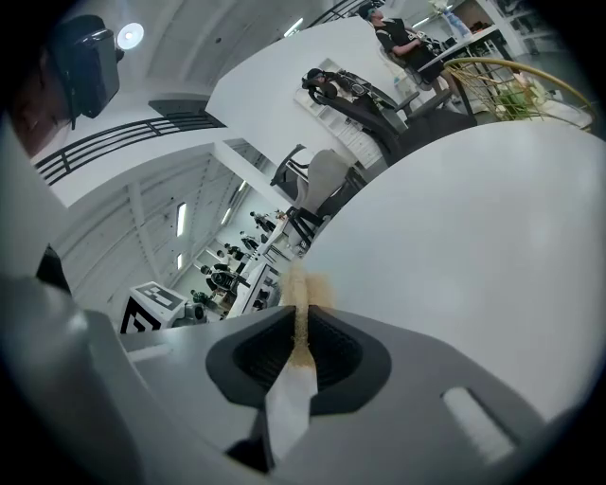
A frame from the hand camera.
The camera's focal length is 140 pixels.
Measure the straight-line distance from the surface at (294, 181) to the surface at (373, 197). (in cm) Roughly is fine. -> ~180cm
Which one's nearer, the surface at (310, 262) or the surface at (303, 103)? -> the surface at (310, 262)
Depth to the surface at (288, 182), please. (in cm) Roughly is fine. -> ~191cm
